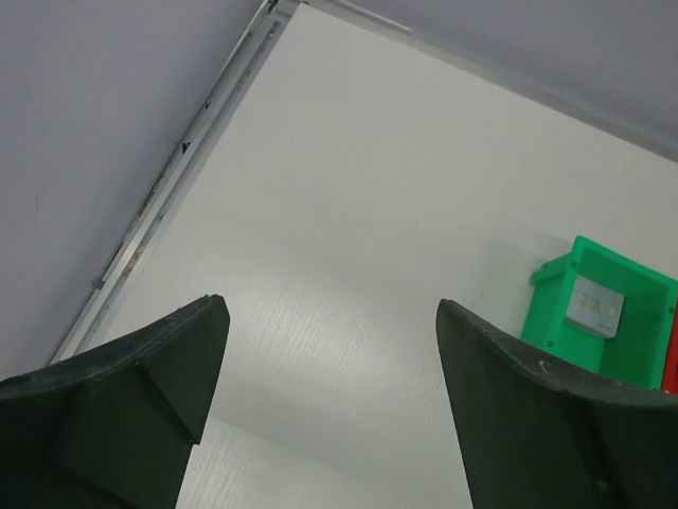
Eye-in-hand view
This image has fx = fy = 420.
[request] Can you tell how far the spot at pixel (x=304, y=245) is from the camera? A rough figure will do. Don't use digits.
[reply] forty-eight centimetres
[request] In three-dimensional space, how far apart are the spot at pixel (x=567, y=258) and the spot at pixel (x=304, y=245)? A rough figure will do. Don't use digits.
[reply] twenty-eight centimetres
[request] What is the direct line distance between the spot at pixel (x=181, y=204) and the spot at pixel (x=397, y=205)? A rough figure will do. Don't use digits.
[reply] twenty-six centimetres
